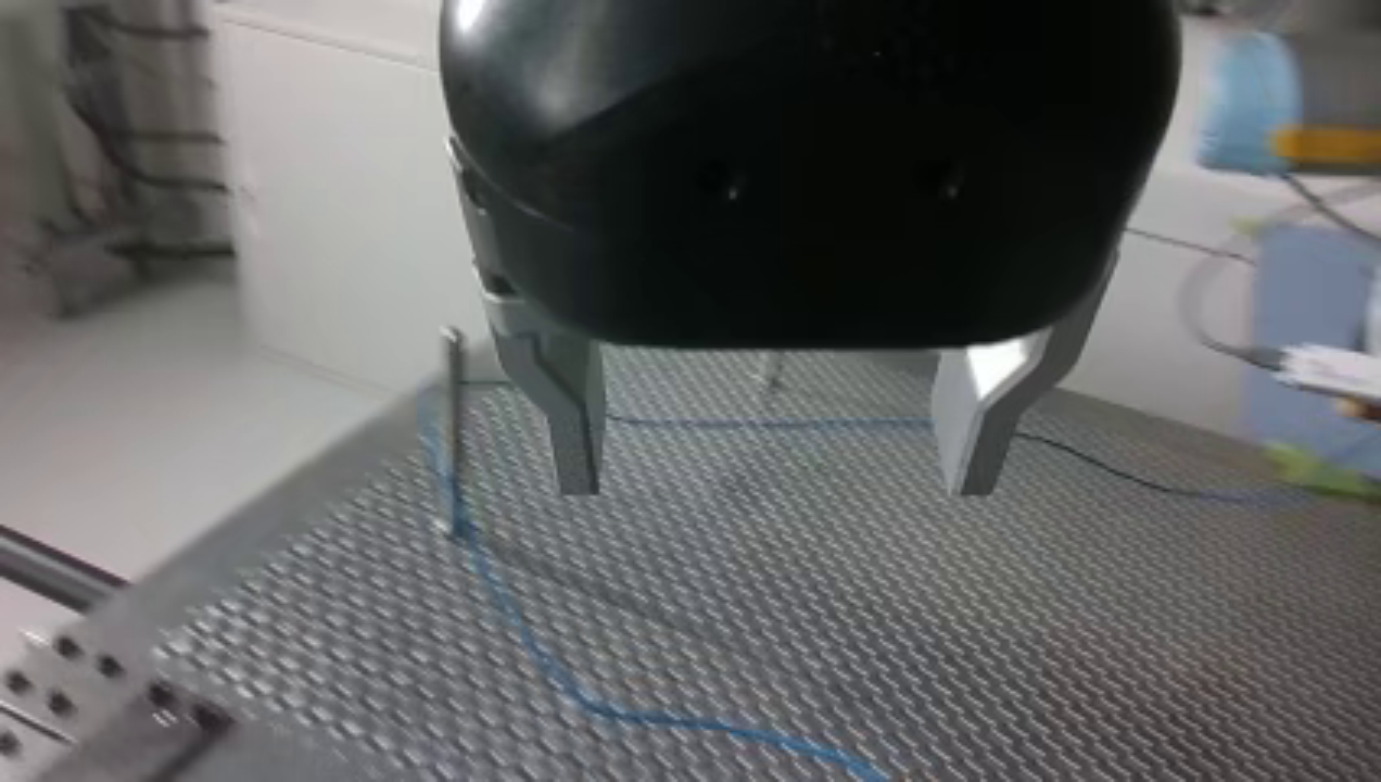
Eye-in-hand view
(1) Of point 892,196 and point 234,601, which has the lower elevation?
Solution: Point 234,601.
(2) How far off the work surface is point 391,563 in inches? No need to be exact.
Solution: ~0 inches.
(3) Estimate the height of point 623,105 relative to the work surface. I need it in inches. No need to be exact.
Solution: ~17 inches.
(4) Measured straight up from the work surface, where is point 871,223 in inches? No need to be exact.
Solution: ~17 inches.
